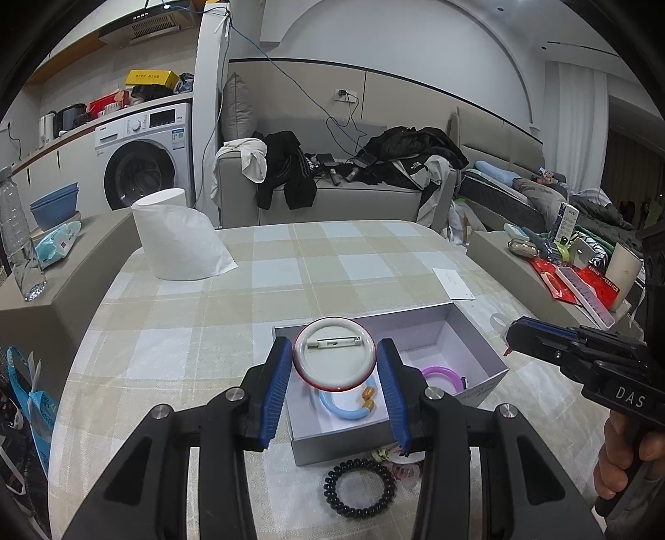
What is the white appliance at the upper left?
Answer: A front-loading washing machine
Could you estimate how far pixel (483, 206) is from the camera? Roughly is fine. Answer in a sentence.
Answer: From where the picture was taken, pixel (483, 206) is about 1.70 m away.
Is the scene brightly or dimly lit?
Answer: Fairly bright, with soft indoor light
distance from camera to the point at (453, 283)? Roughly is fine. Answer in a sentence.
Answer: The point at (453, 283) lies at roughly 0.39 m from the camera.
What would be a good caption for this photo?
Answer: A gripper holds a round pin-backed badge over an open box on a checked table in a cluttered room.
